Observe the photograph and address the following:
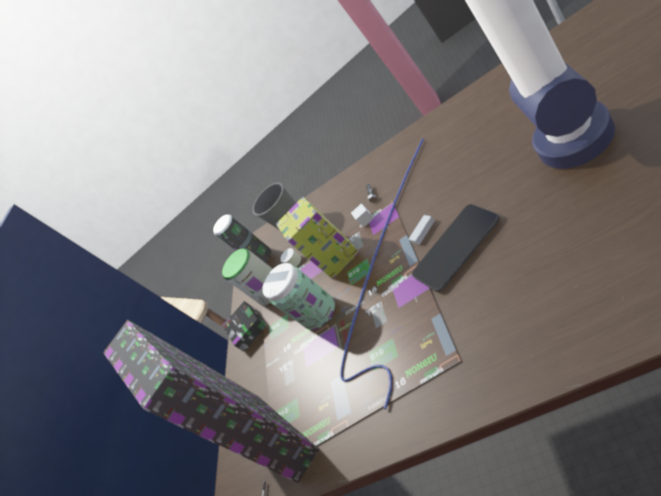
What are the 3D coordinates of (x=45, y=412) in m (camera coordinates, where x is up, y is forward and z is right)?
(-0.321, 1.068, -0.559)

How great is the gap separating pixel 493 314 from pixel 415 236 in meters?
0.226

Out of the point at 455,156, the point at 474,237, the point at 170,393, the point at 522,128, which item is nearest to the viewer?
the point at 170,393

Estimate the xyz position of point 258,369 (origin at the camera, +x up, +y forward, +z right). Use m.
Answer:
(-0.228, 1.029, -0.136)

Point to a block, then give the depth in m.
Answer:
[421, 230], 0.939 m

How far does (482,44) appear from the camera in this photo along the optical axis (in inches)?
102.40

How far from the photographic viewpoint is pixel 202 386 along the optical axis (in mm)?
690

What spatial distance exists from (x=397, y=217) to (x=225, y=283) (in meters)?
1.959

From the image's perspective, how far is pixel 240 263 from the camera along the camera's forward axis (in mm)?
1068

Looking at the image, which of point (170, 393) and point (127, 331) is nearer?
point (170, 393)

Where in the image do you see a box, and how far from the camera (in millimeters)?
(207, 403), 699 millimeters

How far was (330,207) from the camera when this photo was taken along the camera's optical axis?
3.903ft

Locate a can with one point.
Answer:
(247, 274)

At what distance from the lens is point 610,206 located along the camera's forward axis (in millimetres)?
745

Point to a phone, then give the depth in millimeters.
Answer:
(455,246), 870 millimeters

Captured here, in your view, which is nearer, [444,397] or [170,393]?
[170,393]

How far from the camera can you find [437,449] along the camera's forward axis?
0.708 meters

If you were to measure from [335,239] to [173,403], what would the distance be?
43.6 cm

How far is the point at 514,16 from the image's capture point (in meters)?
0.679

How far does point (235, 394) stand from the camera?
0.790 meters

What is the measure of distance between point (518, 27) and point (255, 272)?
0.633 meters
